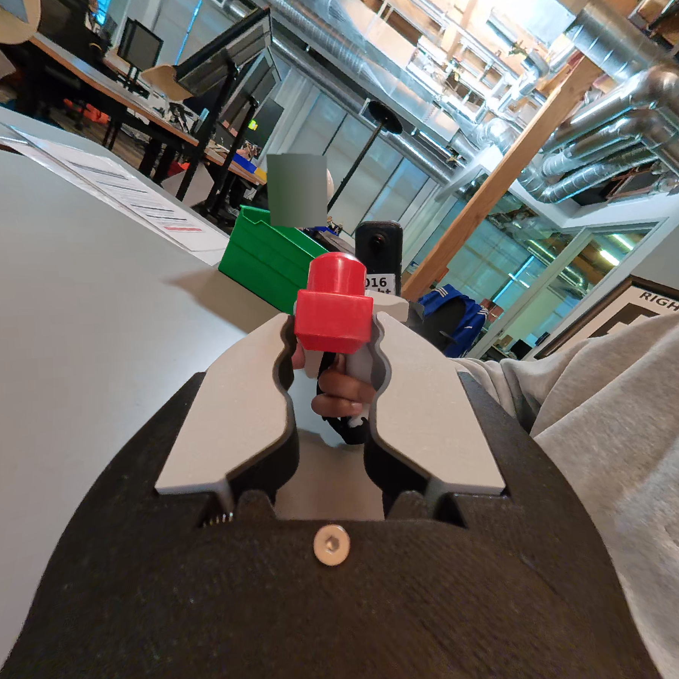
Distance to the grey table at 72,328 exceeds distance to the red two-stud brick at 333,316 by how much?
8.9 cm

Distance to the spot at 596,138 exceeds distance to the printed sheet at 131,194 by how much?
179.1 cm

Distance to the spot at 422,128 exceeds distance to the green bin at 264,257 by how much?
432.5 cm

